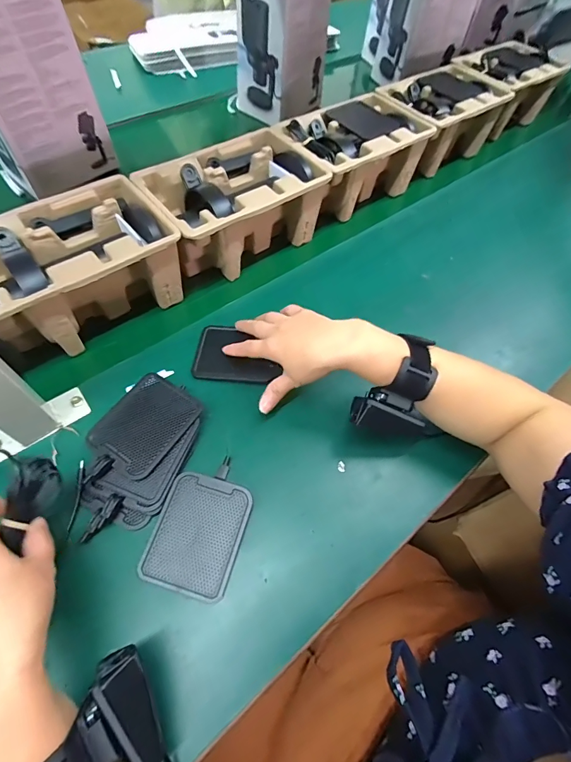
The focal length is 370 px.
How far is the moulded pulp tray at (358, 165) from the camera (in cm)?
60.9
